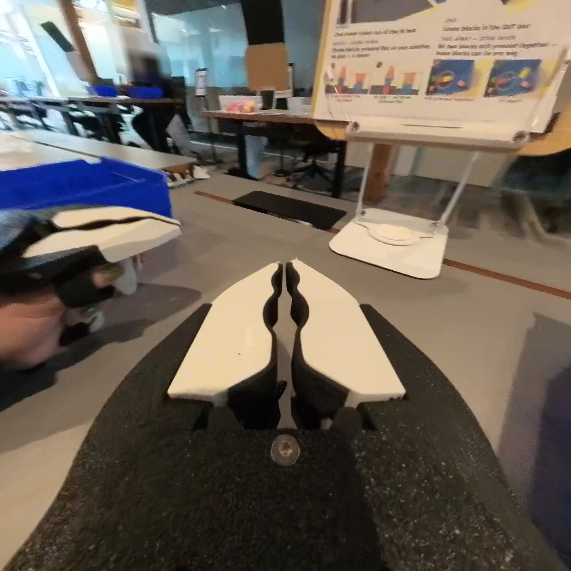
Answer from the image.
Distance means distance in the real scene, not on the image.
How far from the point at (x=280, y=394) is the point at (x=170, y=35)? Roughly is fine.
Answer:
6.3 meters
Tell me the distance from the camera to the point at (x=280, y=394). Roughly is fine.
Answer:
0.2 meters
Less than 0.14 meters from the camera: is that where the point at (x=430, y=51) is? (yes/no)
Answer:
no
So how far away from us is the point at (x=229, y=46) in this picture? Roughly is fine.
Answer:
3.8 meters
